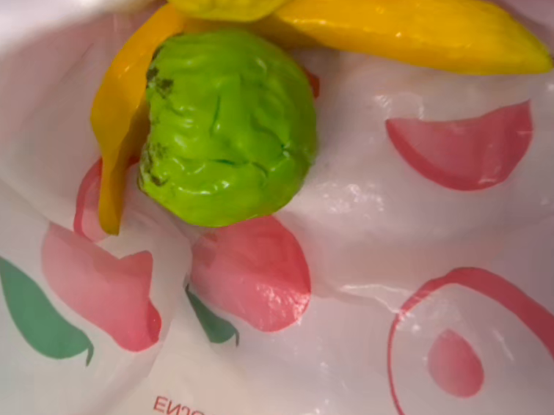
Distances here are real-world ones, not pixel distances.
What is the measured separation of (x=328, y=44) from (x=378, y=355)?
119mm

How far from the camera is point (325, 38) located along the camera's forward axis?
0.20m

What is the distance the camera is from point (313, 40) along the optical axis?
0.20 metres

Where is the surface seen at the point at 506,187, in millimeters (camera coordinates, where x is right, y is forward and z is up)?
(90, 205, 9)

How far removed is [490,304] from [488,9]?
0.11 meters

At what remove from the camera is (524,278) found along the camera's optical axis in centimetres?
20.2

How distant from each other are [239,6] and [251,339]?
0.415 ft

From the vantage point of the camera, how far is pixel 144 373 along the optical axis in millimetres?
220

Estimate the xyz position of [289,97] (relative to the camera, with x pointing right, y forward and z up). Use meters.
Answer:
(0.004, 0.178, 0.038)

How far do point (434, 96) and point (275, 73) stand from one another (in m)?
0.07

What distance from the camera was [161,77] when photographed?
16.9 centimetres

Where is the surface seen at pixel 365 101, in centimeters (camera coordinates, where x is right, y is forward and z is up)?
(3.8, 21.6, 4.3)

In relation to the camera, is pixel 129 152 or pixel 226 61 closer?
pixel 226 61

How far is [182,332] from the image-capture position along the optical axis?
8.63 inches

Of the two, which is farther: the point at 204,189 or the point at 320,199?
the point at 320,199

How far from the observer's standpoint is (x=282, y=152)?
17.6cm

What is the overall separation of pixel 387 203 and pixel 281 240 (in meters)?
0.05

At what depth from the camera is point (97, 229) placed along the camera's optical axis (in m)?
0.22

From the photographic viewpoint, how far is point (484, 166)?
207mm

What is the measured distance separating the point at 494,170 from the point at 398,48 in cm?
6.0
